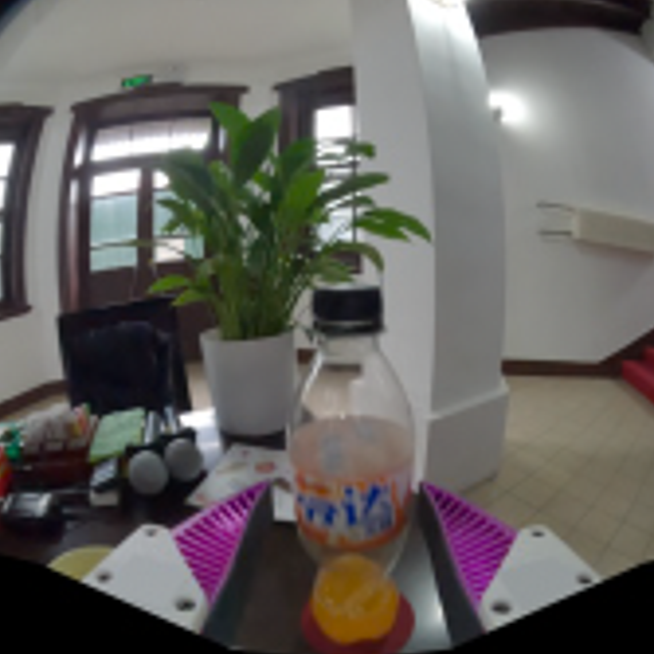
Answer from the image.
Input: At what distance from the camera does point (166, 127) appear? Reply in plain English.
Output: Point (166, 127) sits about 120.5 inches away.
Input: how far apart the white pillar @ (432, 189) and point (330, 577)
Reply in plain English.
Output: Straight line: 43.1 inches.
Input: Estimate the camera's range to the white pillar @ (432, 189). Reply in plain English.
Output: Close to 39.8 inches.
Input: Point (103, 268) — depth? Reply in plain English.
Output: Depth: 122.3 inches.
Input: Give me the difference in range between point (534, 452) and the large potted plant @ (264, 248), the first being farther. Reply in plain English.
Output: Roughly 38.4 inches.
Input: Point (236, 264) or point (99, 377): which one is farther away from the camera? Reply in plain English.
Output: I think point (99, 377).
